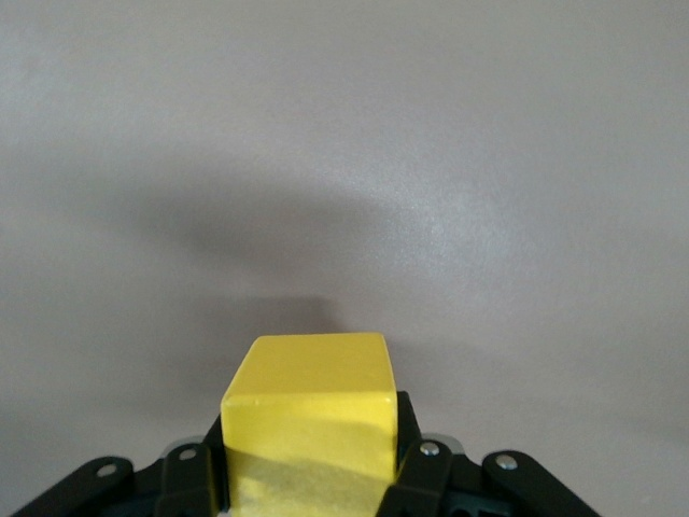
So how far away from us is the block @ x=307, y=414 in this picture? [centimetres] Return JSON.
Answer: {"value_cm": 11.7}
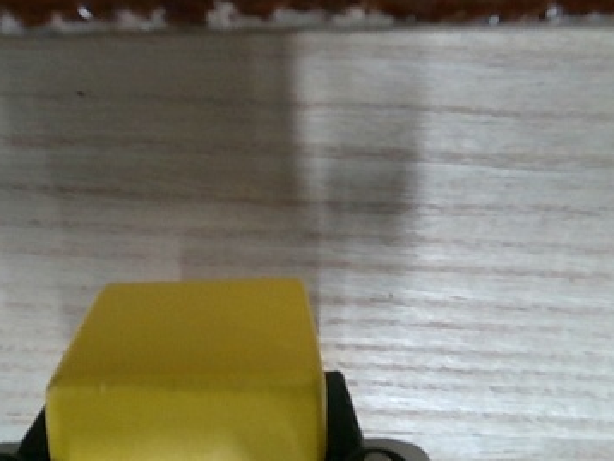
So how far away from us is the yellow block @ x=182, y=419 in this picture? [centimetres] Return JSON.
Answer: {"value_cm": 12.1}
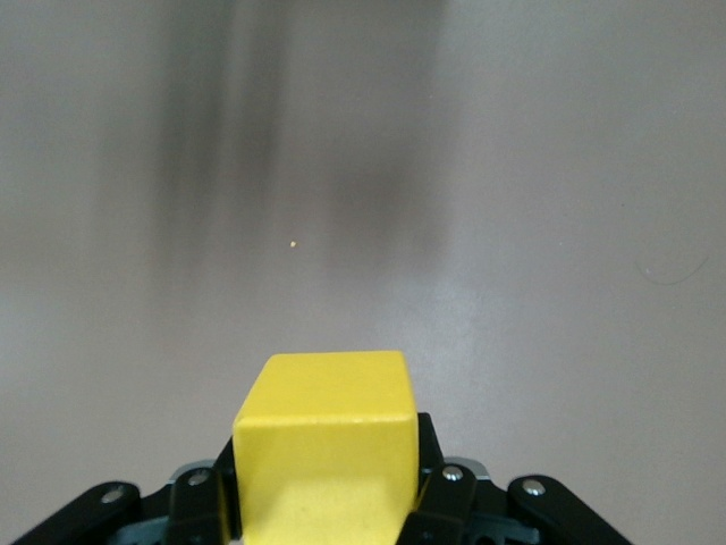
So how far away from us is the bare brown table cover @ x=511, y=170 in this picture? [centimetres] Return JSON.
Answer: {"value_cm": 35.9}
